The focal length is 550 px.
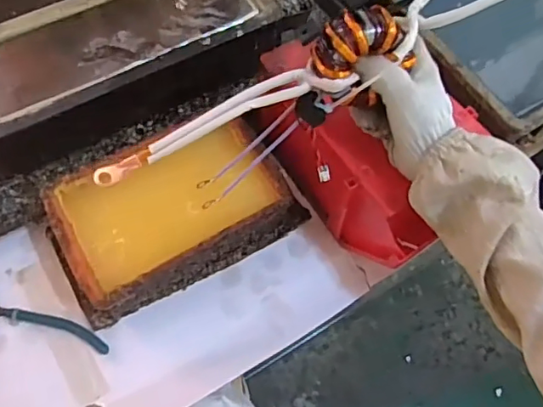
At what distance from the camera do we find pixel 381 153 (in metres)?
0.482

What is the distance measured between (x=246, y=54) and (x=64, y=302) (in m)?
0.316

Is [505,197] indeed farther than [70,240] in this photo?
No

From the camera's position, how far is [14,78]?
55.3cm

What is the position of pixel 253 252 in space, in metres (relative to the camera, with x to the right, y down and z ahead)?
(-0.017, 0.048, 0.563)

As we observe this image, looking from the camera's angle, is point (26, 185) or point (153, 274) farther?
point (26, 185)

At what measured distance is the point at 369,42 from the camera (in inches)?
16.16

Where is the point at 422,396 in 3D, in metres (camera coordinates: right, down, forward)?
(0.339, 0.426, 1.282)

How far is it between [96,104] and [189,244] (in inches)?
8.50

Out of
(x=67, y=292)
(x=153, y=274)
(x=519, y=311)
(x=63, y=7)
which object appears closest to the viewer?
(x=519, y=311)

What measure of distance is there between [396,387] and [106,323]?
92.1cm

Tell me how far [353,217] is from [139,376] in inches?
9.38

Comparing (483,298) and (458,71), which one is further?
(458,71)

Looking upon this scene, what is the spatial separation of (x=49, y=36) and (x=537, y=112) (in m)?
0.528

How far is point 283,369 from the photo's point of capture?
1.261 m

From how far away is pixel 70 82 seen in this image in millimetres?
553

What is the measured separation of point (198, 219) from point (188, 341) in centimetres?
11.5

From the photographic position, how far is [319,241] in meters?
0.572

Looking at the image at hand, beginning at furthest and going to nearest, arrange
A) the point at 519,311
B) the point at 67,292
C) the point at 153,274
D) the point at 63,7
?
1. the point at 63,7
2. the point at 67,292
3. the point at 153,274
4. the point at 519,311

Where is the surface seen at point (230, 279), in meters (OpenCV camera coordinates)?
(-0.039, 0.073, 0.553)

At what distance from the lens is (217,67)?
2.029 ft

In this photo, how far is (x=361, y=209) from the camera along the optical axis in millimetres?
504

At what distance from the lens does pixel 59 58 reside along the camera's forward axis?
0.561 metres
